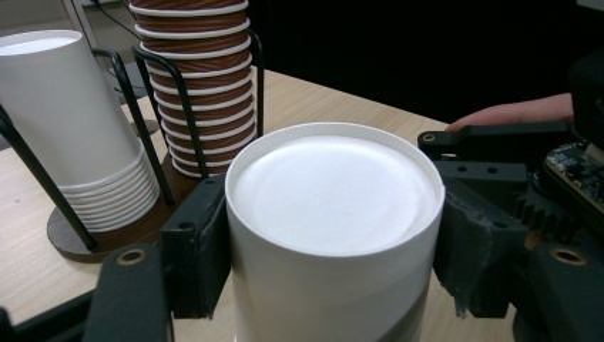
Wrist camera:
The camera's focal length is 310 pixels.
In this photo, does the surface at (30, 101) lie less than 40 cm from the point the shot was taken from?
a) No
b) Yes
=> b
Is the surface at (422, 213) further away from the camera than the surface at (164, 148)?
a) No
b) Yes
=> a
Is distance camera to the surface at (529, 265) smaller than 4 cm?
a) Yes
b) No
=> b
How much is the distance from the surface at (422, 213) to the surface at (287, 277)?
a) 2 cm
b) 4 cm
=> b
Let me know the depth of the surface at (218, 74).
a) 6 cm
b) 24 cm
c) 12 cm
d) 3 cm
=> b
